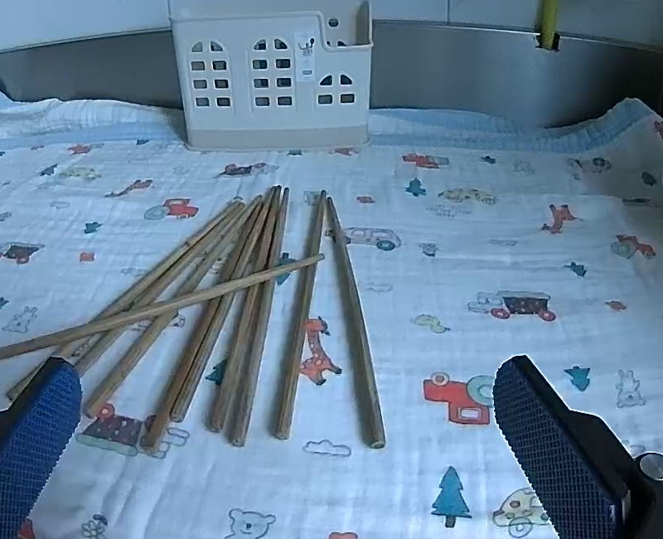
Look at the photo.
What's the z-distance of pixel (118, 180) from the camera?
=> 459 millimetres
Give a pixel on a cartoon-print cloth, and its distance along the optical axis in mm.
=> (492, 235), 380 millimetres
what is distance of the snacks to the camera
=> Snacks not found
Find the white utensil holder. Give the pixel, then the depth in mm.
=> (277, 78), 458 millimetres
